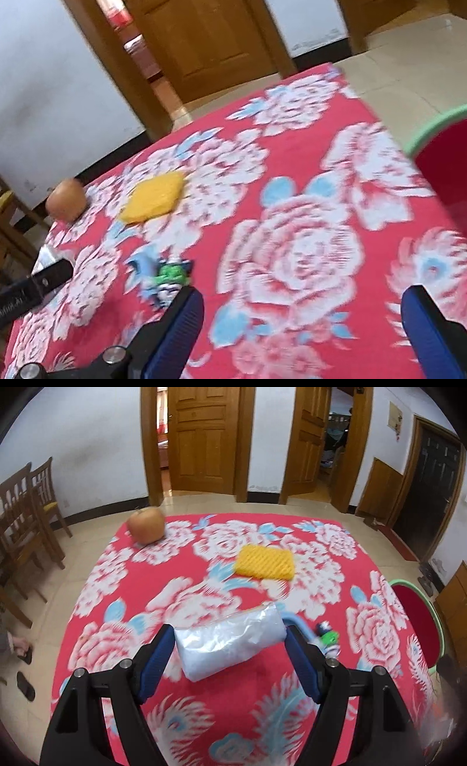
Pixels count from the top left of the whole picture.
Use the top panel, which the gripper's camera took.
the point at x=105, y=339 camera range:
26.4 centimetres
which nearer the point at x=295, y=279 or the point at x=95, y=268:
The point at x=295, y=279
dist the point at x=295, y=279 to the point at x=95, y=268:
25.6 centimetres
